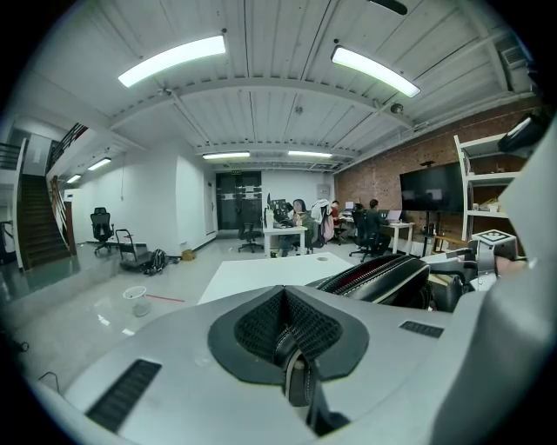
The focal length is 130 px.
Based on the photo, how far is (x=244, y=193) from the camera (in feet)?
14.74

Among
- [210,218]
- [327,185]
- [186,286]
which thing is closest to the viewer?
[186,286]

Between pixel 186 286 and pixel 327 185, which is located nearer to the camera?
pixel 186 286

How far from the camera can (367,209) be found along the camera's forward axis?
235.2 centimetres

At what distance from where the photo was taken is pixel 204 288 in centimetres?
156.2

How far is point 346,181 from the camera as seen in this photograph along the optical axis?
4253mm

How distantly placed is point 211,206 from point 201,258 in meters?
2.25

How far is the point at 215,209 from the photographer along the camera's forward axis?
441.1 cm

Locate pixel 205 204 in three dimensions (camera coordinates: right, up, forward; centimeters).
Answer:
(-238.8, 56.1, 379.5)

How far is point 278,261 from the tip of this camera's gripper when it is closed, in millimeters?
542

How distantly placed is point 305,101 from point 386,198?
9.111 ft

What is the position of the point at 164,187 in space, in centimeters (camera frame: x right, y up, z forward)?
(-252.5, 75.7, 222.4)

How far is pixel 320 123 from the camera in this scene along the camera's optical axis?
231.2cm

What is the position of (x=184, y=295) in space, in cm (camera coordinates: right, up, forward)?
(-123.9, -94.5, 133.3)

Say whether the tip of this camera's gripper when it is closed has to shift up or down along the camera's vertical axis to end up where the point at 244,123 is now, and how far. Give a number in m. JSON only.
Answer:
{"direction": "up", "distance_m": 2.077}

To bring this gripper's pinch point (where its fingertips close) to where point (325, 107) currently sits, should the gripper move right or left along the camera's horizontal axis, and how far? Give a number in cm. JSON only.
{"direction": "right", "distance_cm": 76.4}

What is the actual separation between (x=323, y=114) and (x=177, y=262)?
4085 millimetres

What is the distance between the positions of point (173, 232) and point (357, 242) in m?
3.76

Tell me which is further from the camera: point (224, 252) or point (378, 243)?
point (224, 252)

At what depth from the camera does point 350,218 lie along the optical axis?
332.5cm

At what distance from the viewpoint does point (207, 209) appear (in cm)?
391.6

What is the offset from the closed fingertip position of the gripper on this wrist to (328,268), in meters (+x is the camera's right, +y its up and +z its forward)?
(0.191, -0.145, 0.414)

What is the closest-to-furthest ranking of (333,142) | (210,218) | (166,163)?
(166,163)
(333,142)
(210,218)

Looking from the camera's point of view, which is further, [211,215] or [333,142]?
[211,215]

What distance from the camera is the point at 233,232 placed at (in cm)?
462.4

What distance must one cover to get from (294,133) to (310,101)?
1061 mm

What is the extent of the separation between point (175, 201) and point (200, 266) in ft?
4.79
